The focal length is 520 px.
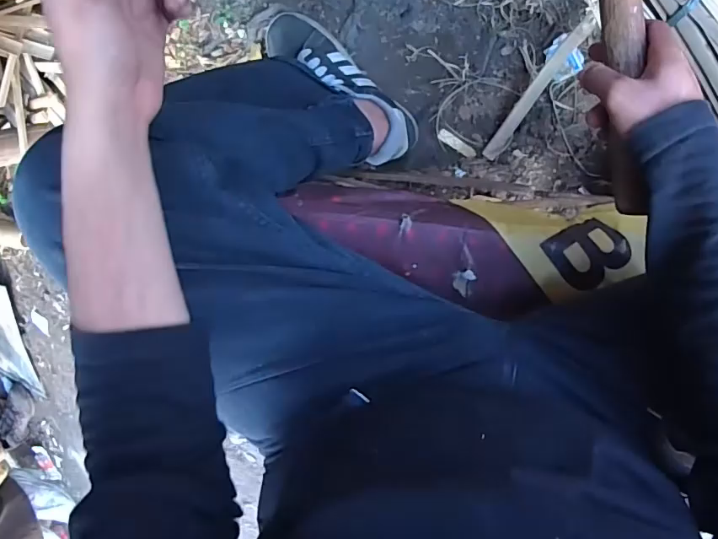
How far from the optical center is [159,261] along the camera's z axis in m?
0.284

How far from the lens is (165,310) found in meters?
0.291

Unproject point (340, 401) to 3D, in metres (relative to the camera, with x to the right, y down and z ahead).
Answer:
(-0.016, 0.097, 0.378)

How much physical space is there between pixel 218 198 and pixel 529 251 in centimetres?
27.6

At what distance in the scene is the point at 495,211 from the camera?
1.574 feet

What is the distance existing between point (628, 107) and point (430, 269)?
262 mm

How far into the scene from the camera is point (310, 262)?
0.403 metres

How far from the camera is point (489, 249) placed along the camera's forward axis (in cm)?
47.2

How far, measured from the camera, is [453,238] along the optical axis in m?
0.476

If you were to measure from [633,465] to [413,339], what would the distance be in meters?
0.187

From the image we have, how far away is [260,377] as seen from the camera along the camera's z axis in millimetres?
395

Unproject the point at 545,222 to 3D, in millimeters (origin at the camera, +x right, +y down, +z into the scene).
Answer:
(176, -47, 471)

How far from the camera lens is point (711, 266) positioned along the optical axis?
0.247 m

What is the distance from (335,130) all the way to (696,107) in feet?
1.340

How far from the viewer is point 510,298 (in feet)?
1.561

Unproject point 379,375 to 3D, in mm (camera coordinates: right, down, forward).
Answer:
(14, 78, 378)
